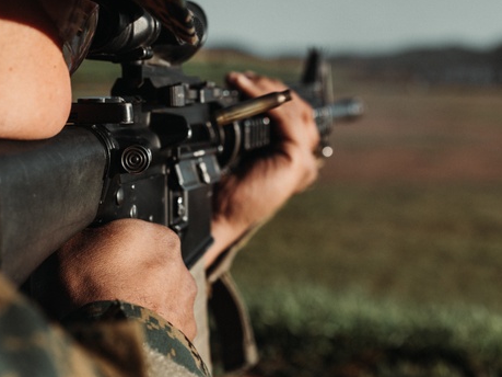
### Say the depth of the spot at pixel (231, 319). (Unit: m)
1.52 m

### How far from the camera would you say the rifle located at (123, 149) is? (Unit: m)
1.06 m

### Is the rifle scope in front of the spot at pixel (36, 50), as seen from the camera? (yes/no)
no

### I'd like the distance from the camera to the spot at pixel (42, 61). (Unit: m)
0.85 m

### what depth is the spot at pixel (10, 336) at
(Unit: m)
0.64 m

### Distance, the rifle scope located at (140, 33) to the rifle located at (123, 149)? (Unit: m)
0.15 m

